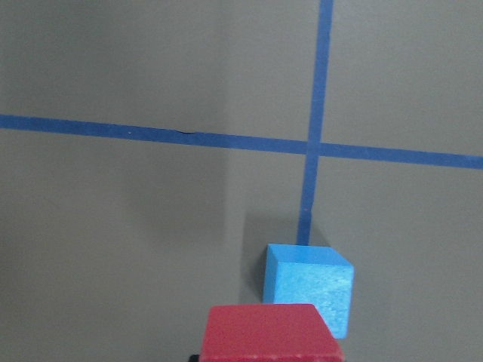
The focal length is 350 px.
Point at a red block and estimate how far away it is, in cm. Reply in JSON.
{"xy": [252, 332], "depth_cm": 13.7}
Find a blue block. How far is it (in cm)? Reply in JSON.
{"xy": [314, 275], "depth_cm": 22.3}
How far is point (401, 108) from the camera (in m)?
0.27
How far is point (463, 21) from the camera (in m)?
0.27
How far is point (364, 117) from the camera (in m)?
0.27
